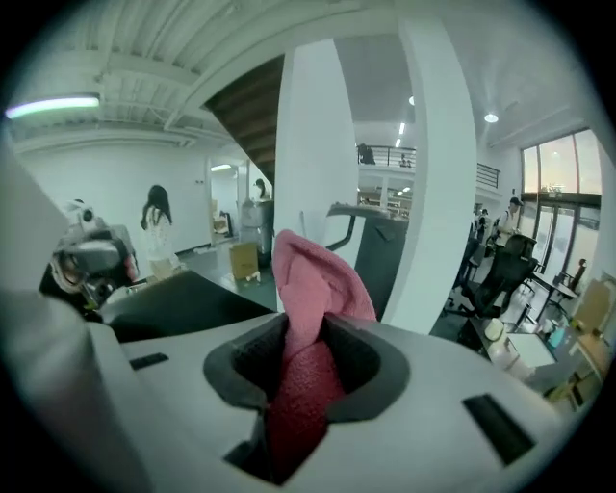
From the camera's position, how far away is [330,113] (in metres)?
1.460

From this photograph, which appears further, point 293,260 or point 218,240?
point 218,240

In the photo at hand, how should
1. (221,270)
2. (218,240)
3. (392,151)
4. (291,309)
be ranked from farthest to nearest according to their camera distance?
(392,151) → (218,240) → (221,270) → (291,309)

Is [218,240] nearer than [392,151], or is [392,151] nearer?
[218,240]

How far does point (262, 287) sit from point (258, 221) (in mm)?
1034

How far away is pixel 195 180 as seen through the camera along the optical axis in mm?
2588

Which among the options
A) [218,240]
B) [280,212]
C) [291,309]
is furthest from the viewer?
[218,240]

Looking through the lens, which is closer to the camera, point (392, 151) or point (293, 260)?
point (293, 260)

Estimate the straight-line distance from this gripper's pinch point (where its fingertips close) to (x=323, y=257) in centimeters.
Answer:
4.7

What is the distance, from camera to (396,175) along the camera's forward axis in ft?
16.386

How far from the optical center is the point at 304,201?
126.5cm

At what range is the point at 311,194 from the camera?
1356 millimetres

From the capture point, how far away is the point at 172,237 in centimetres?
239.6

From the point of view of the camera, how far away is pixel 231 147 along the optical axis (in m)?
2.775

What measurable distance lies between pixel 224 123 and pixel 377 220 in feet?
8.184

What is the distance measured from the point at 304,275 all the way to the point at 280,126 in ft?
3.863

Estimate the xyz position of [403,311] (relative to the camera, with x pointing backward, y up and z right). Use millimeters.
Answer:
(-602, -335, 475)

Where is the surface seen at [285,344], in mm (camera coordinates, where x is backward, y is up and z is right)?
(-89, -70, -15)

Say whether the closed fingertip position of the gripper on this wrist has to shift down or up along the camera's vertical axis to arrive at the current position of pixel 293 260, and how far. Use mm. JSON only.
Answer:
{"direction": "up", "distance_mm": 40}

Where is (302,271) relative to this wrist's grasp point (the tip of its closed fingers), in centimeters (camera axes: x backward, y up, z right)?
(-0.2, 3.2, 0.3)

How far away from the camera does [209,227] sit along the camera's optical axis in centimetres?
315.2

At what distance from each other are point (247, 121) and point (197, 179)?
1857mm

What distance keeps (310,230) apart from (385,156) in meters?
6.102

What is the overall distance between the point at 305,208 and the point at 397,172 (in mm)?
5712

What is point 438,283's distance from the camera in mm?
504

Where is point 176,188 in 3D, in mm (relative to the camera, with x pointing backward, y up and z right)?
(-2257, 1126, -2656)

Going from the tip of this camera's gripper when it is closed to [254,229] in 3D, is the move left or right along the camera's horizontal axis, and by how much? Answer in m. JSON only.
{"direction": "left", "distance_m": 0.865}
